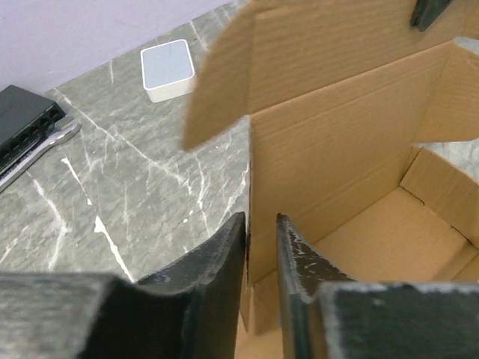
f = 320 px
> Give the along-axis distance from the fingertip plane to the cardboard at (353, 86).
2.3 in.
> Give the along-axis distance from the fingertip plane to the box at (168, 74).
12.0 in.
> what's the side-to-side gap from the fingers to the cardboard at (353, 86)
1.8 in right.
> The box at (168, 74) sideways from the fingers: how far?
5.5 in left.
